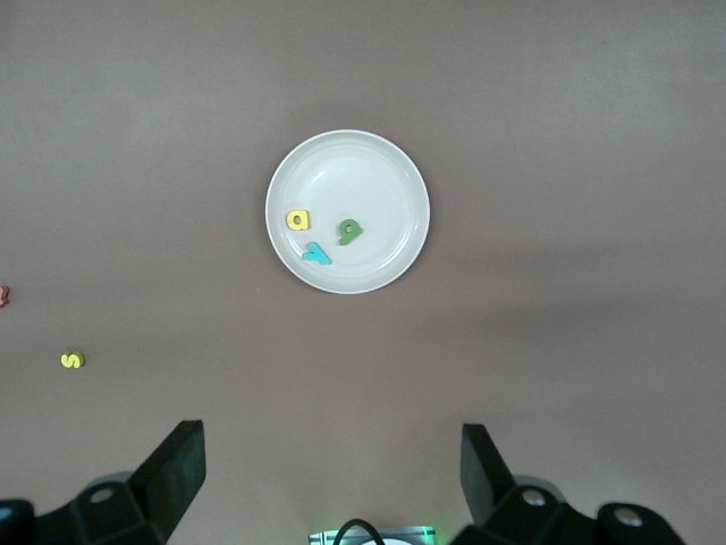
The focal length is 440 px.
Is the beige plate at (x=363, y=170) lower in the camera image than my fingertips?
no
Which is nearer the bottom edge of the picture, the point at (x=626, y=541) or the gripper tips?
the point at (x=626, y=541)
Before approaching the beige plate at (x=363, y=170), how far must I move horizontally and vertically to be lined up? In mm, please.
right by 12, up by 141
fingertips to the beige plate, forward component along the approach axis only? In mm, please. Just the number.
389
